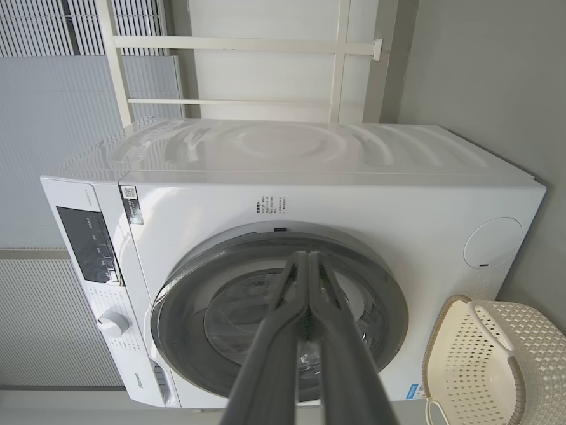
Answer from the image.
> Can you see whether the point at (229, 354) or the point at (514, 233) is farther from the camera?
point at (229, 354)
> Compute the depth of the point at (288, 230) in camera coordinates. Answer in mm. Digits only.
465
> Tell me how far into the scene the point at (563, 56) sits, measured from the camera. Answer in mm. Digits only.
445
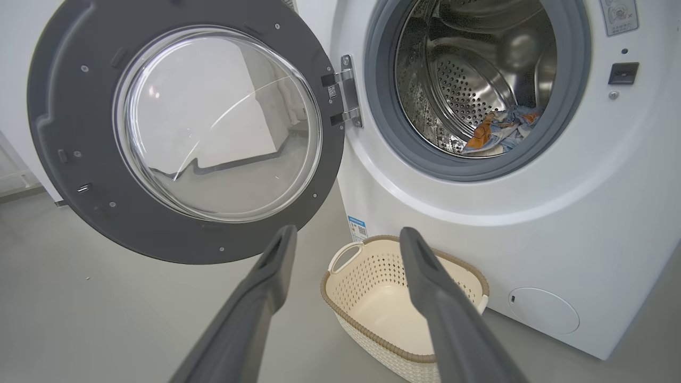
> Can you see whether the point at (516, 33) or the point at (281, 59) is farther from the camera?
point at (516, 33)
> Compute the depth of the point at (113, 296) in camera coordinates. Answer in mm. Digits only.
769
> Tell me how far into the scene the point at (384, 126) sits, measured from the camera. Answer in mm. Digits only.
497
